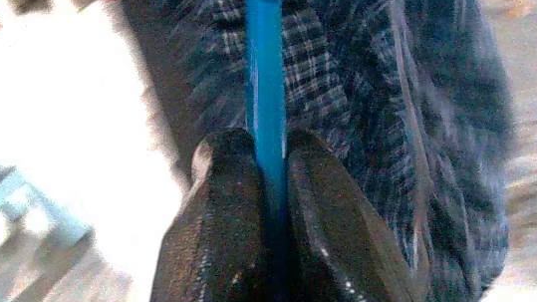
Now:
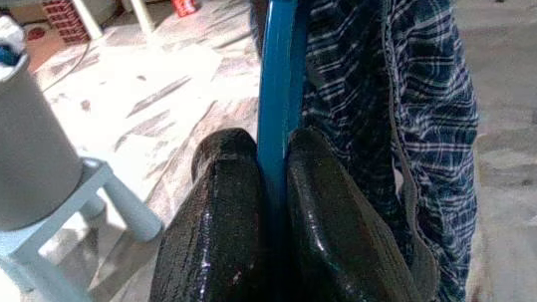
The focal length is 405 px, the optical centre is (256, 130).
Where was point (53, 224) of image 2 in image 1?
out of view
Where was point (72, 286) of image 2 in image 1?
out of view
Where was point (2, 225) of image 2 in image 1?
out of view
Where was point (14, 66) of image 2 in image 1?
out of view
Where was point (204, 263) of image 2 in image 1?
on the gripper
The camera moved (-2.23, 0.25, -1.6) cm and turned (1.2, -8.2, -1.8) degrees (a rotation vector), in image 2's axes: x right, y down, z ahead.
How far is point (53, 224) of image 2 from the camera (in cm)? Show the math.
Same point in image 1: out of view, so can't triangulate
Depth ≈ 91.4 cm
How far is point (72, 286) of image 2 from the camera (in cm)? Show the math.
Same point in image 1: out of view, so can't triangulate
Depth ≈ 97.5 cm
